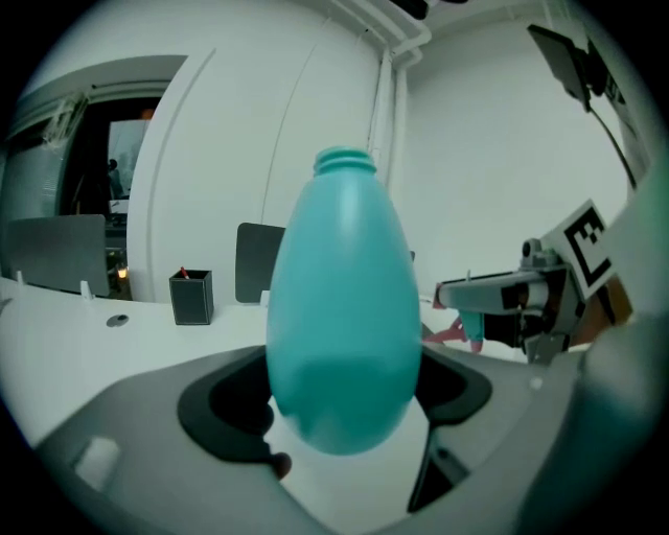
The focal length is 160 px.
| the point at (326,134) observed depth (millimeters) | 653 |
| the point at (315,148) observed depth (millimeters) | 648 |
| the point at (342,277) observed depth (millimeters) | 61 |
